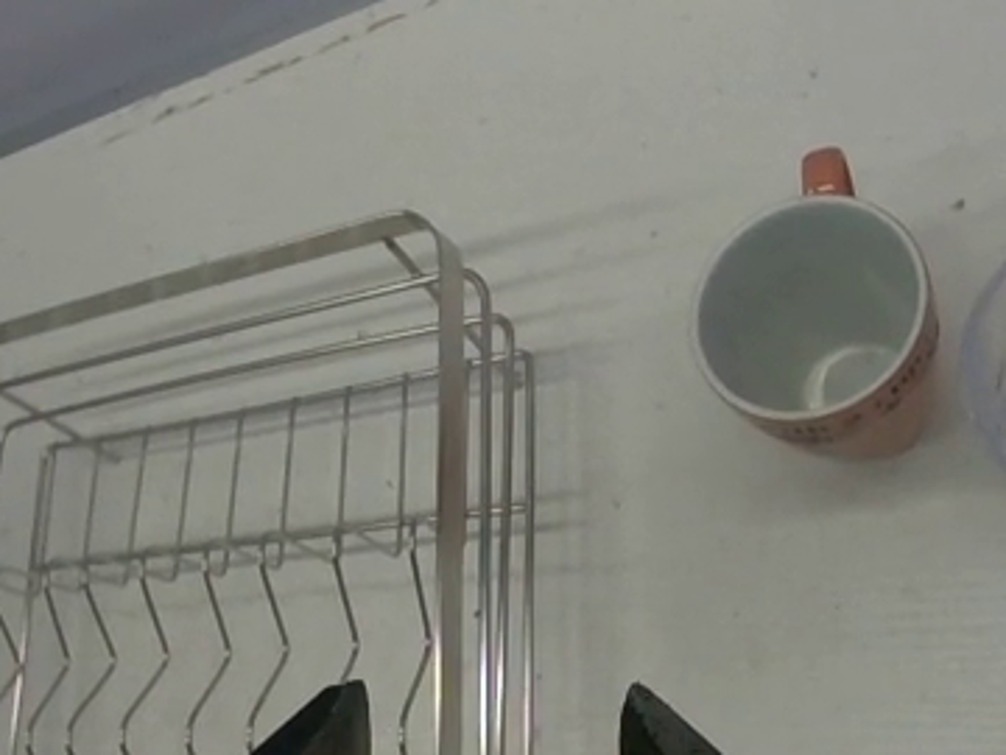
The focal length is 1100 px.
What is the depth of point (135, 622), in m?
0.54
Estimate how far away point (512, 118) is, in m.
0.49
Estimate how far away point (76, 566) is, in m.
0.56
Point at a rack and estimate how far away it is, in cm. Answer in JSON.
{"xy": [252, 549], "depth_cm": 50.8}
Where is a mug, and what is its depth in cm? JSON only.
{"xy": [817, 331], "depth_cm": 37.2}
